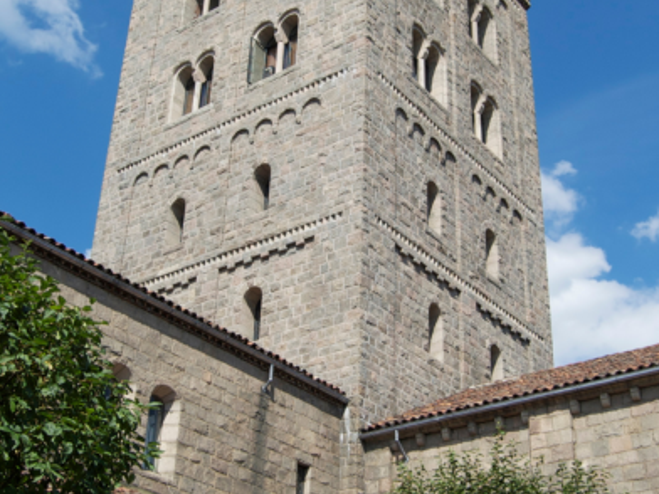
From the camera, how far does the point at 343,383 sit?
842 inches

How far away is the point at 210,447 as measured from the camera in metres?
18.1

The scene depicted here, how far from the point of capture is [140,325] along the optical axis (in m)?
17.7

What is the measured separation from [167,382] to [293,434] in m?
3.32

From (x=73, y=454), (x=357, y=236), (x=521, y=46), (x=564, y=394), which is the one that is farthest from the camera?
(x=521, y=46)

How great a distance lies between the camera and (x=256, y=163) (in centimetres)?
2545

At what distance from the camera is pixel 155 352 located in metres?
17.8

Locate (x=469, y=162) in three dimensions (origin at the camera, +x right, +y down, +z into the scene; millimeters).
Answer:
(3848, -2333, 27899)

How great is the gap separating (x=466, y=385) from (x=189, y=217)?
808 centimetres

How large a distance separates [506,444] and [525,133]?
1456cm

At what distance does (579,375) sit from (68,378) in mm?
12927

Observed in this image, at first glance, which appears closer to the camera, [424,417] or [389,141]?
[424,417]

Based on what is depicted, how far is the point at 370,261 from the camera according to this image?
884 inches

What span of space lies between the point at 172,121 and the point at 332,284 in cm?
855

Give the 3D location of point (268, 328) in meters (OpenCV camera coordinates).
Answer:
(-1.38, 1.83, 22.96)

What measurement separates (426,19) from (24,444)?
22.2 meters

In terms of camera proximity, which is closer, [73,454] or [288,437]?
[73,454]

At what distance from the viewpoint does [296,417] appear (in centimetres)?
2022

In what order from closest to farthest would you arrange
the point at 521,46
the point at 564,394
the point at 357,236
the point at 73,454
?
the point at 73,454
the point at 564,394
the point at 357,236
the point at 521,46

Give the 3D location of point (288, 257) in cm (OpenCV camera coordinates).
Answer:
(-95, 25, 2343)

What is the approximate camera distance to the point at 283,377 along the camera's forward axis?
20161 mm

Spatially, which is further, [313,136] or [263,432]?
[313,136]

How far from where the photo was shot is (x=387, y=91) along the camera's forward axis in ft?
83.3
